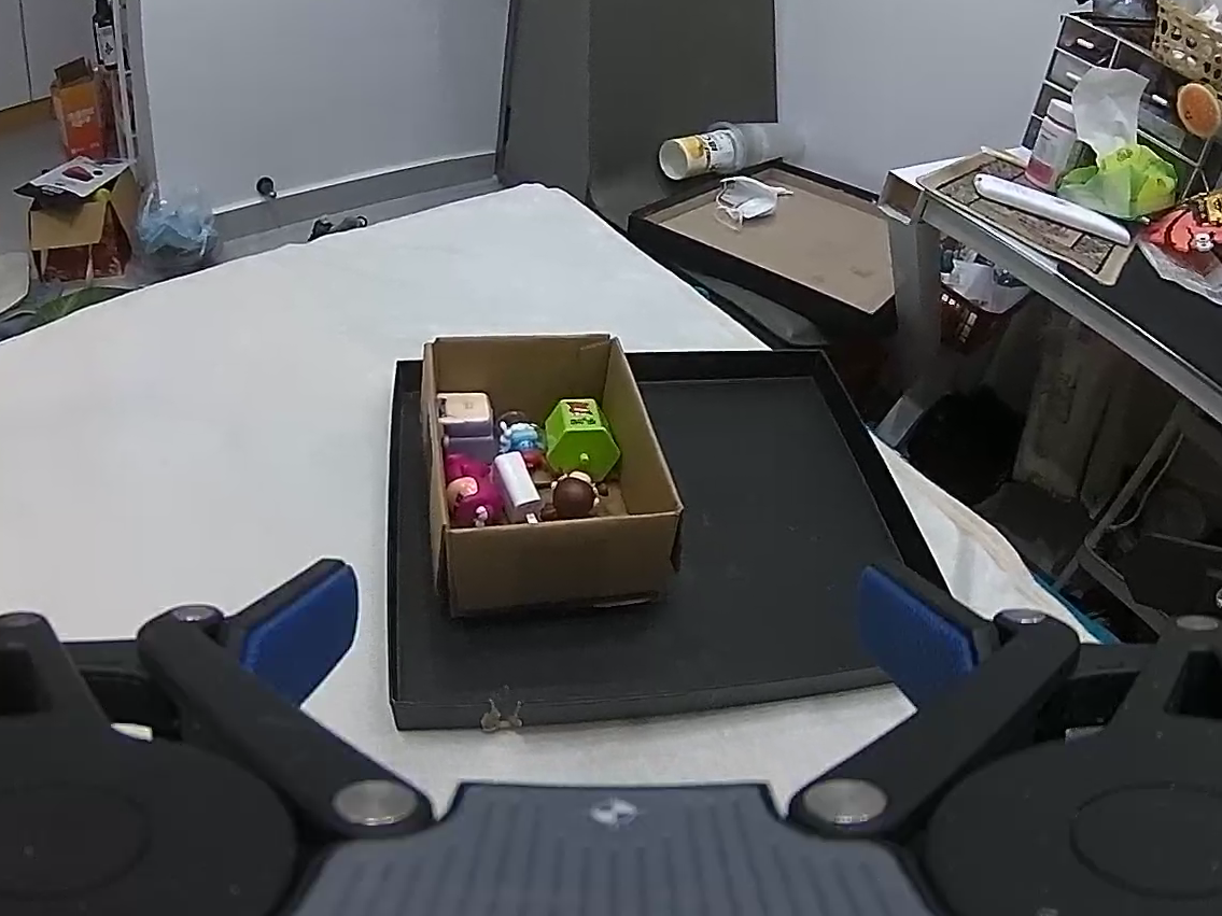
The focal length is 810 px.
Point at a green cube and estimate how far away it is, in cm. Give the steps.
Pixel: (579, 442)
Edges: (559, 403), (595, 481)
Apparent size = √((595 − 559)² + (481 − 403)²) = 86 px
Real size ≈ 6.7 cm
Distance from the camera = focal length × real size ÷ apparent size = 810 × 6.7 ÷ 86 = 63.1 cm
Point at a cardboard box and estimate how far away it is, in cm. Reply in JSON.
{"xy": [621, 554], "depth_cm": 51.0}
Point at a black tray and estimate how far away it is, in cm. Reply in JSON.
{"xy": [789, 492], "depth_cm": 66.7}
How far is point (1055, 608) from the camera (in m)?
0.585
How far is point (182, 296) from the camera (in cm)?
77.6
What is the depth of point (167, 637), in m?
0.082
